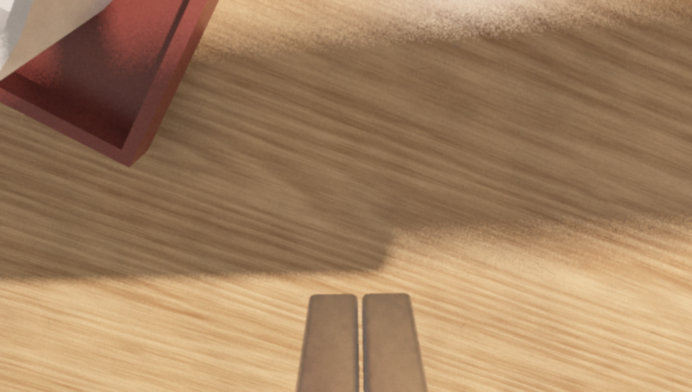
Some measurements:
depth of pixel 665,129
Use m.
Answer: It's about 0.205m away.
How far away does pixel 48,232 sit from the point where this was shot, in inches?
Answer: Looks like 8.6in.
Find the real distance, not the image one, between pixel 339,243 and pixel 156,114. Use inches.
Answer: They're about 3.2in apart.
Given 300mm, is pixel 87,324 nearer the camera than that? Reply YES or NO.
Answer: YES.
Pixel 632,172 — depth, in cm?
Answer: 21.1cm or so.
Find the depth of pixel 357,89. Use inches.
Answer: Roughly 7.9in from the viewpoint.
